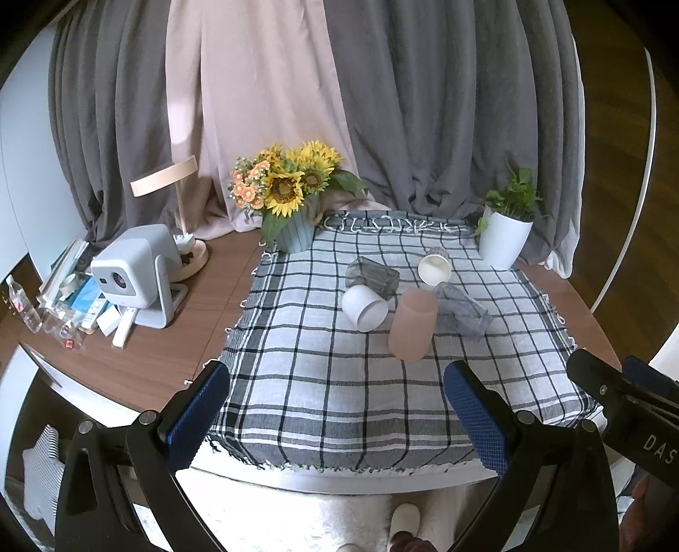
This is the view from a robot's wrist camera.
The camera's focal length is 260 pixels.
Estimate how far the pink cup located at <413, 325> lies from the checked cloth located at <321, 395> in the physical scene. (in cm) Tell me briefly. Straight line: 16.9 cm.
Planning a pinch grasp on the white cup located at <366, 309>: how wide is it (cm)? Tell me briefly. 8.5 cm, roughly.
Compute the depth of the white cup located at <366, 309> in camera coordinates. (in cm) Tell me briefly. That's 42.7 cm.
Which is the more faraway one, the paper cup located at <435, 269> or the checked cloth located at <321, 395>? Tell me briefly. The paper cup is the more distant one.
